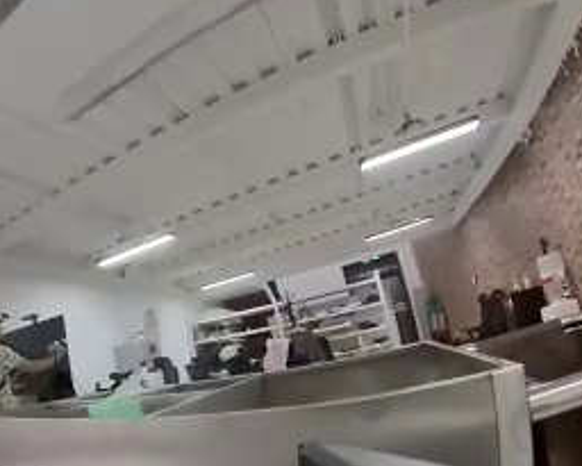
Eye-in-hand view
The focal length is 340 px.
please estimate depth for the spot at [303, 10]
In meters, please. Number only.
Answer:
2.13
Okay, the spot at [273, 128] versus the spot at [394, 123]: which one's closer to the camera?
Answer:
spot at [273, 128]
What's the camera depth reading for the spot at [155, 237]? In meters, please. Number only.
Answer:
3.77
Could you tell me how far apart the spot at [369, 57] and the spot at [303, 10] really are? In meters, please. Number only.
Answer:
0.62
Between the spot at [280, 139] and the spot at [273, 128], what's the distance? In meters, please. Number only.
Answer:
0.23
So how much further back is the spot at [369, 57] than the spot at [107, 10], then? In meters, please. Number only.
Answer:
1.28
How far off is the spot at [280, 139] from whoever took this picture? In meters, please. Number only.
Answer:
3.52
